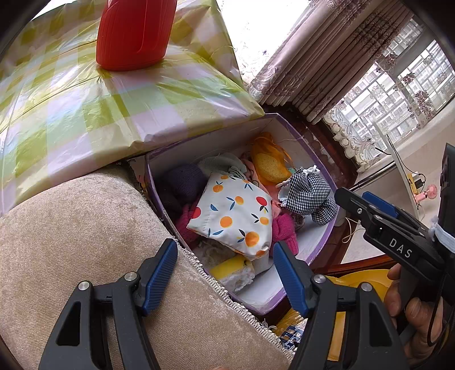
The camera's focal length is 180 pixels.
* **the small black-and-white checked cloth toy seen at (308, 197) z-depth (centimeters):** 28.4
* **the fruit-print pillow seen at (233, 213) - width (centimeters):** 10.7
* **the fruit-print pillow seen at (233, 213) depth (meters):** 0.227
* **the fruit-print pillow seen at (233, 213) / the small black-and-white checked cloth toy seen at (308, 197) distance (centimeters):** 15.1
